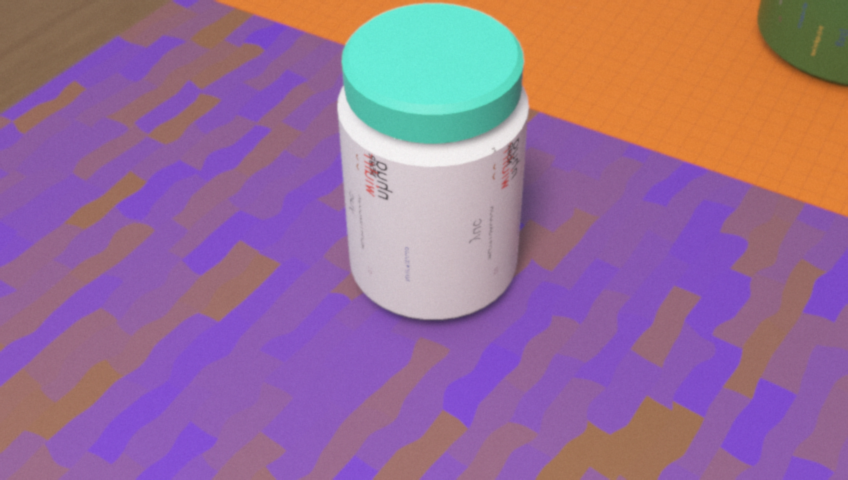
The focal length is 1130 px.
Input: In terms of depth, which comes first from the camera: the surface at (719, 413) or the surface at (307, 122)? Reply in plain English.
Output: In this photo, of the surface at (719, 413) and the surface at (307, 122), the one closer to the camera is the surface at (719, 413).
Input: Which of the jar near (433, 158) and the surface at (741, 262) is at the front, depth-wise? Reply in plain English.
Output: The nearer to the camera, of the jar near (433, 158) and the surface at (741, 262), is the jar near (433, 158).
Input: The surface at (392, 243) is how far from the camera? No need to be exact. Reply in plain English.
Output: In this image, the depth of the surface at (392, 243) is roughly 37 cm.
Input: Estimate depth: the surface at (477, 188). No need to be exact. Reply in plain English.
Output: The distance between the lens and the surface at (477, 188) is 35 cm.
